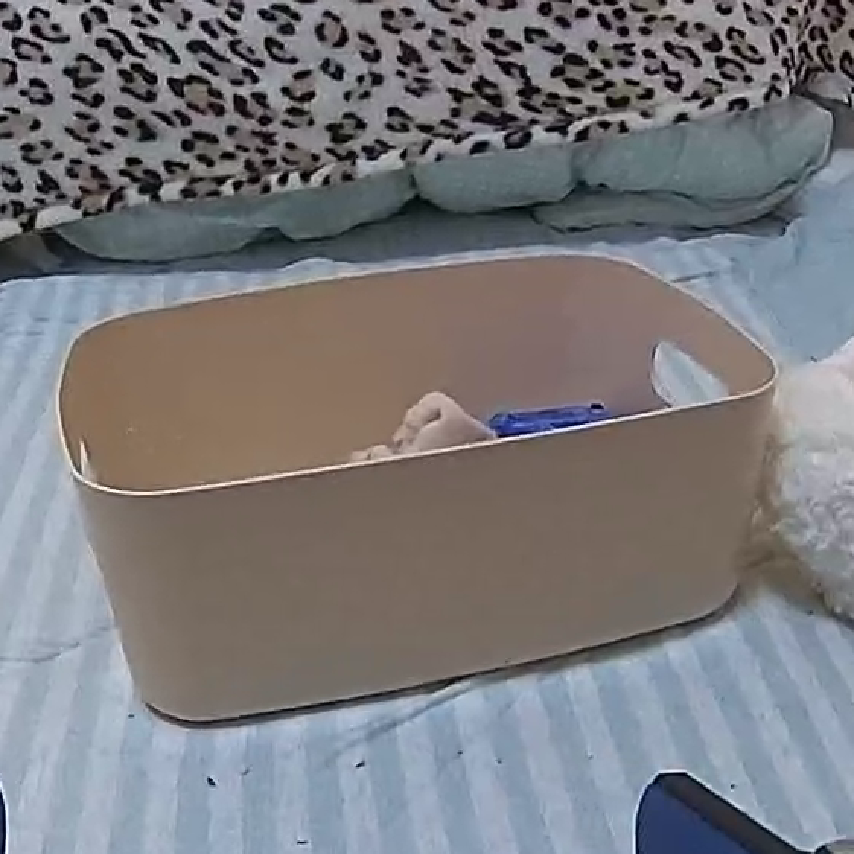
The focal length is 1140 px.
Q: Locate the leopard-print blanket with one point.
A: [171, 8]
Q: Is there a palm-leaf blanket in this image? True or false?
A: False.
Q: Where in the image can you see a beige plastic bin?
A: [414, 586]
